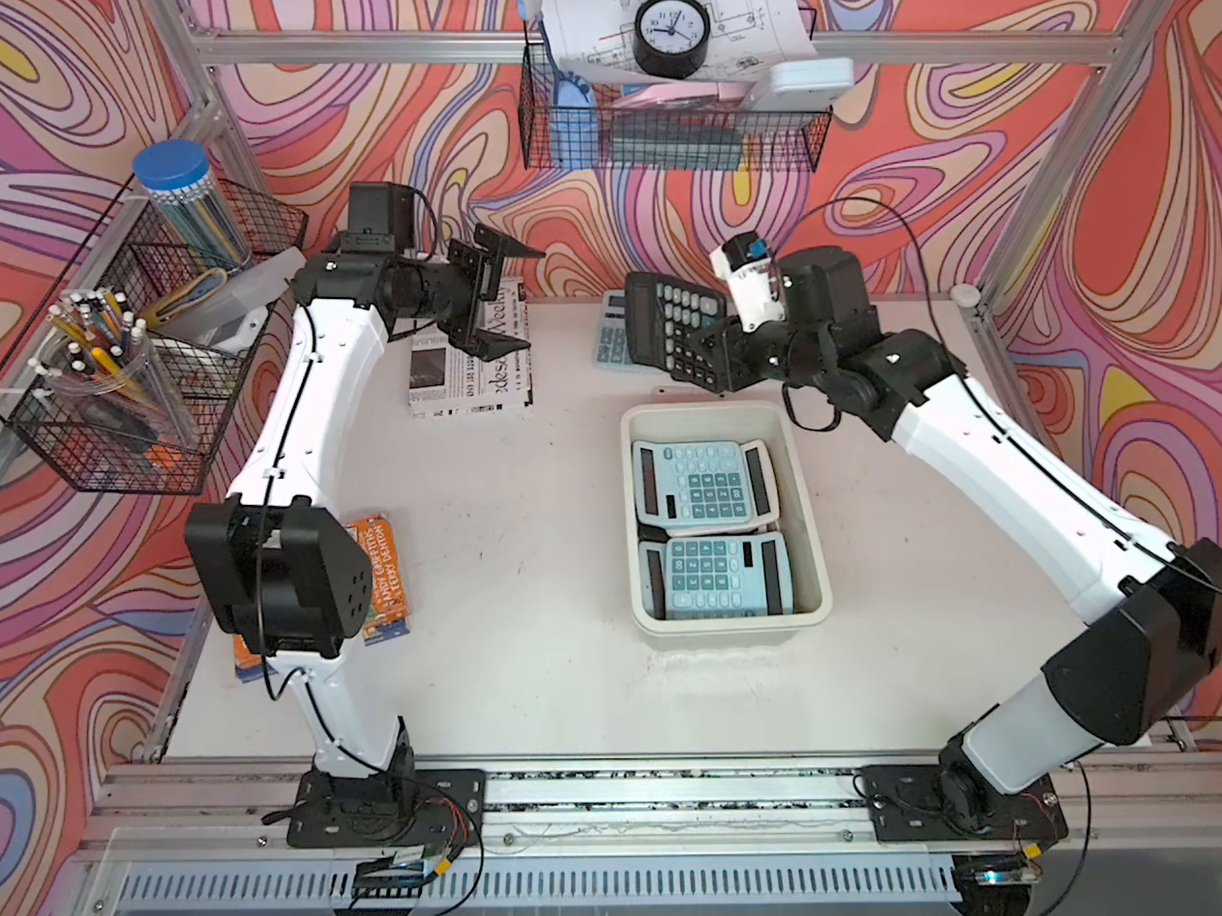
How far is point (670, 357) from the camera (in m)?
0.826
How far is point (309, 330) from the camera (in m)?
0.550
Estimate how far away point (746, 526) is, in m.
0.876
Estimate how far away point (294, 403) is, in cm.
51.4
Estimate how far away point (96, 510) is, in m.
0.767
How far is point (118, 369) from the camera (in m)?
0.612
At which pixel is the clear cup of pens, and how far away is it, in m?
(99, 357), 0.573 m
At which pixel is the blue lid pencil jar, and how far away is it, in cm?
(208, 226), 75.1 cm
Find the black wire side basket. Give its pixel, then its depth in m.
(131, 376), 0.626 m
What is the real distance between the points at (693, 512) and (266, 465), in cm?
52.6
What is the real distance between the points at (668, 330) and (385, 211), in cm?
33.4
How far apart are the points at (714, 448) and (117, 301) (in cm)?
66.9
